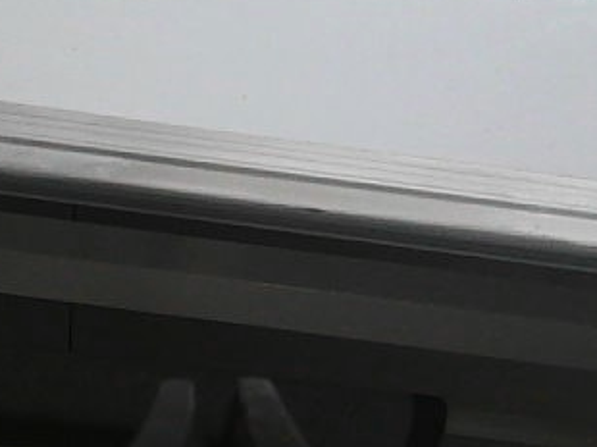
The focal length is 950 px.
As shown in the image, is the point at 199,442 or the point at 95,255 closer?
the point at 199,442

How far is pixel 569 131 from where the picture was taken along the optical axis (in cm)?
24.9

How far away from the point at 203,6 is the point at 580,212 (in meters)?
0.108

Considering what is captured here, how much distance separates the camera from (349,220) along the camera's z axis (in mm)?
234

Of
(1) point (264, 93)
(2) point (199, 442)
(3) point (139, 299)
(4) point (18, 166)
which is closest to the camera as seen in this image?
(2) point (199, 442)

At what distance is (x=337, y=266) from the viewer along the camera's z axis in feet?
0.824

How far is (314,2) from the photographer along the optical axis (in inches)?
9.74

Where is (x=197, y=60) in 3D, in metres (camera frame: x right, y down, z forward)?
(-0.026, -0.042, 0.243)

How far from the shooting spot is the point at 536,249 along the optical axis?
0.240m

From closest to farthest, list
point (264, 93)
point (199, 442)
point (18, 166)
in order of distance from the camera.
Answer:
point (199, 442) → point (18, 166) → point (264, 93)

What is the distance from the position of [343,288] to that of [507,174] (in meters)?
0.052

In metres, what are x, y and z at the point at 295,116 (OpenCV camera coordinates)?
(-0.001, -0.028, 0.244)

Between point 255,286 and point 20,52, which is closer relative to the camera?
point 20,52

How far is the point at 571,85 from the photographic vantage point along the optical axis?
25.1cm

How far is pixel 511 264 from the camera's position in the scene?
24.6cm

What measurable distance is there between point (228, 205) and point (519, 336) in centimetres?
9.7

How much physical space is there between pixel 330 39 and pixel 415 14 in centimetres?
2.3

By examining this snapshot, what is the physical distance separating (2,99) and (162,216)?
0.052m

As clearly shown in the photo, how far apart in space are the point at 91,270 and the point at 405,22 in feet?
0.354

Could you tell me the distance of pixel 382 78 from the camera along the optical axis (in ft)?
0.810

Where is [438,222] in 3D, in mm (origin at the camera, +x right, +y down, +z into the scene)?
(34, 0, 235)

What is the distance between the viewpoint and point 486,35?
250mm

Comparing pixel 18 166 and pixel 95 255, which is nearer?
pixel 18 166
